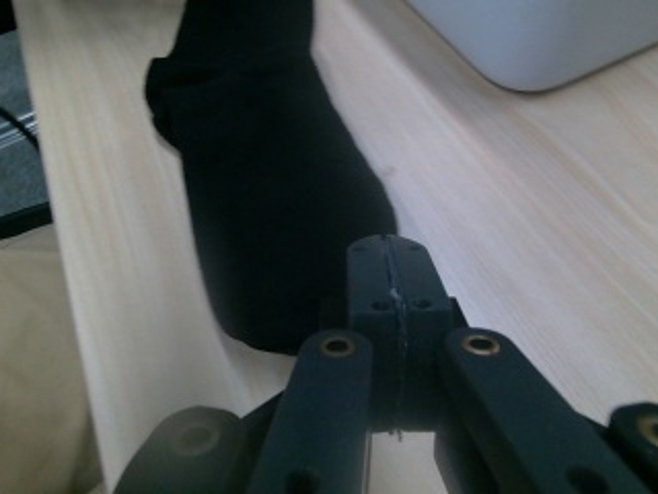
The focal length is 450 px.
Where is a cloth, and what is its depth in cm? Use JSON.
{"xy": [1, 437], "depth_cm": 26.9}
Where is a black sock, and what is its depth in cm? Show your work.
Location: (286, 190)
Edges: (187, 193), (352, 141)
Size in pixels = sqrt((352 - 187)^2 + (193 - 141)^2) = 173 px
Real size: about 8.0 cm
Depth = focal length * real size / size in pixels = 450 * 8.0 / 173 = 20.8 cm
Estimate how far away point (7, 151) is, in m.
1.186
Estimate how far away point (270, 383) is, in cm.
16.5
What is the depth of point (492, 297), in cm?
17.5
